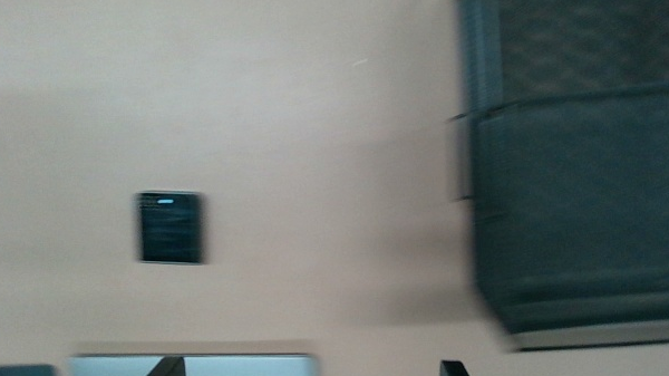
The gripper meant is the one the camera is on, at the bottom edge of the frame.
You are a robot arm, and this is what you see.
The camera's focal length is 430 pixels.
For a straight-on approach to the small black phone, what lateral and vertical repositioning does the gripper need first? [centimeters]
left: 19, up: 2

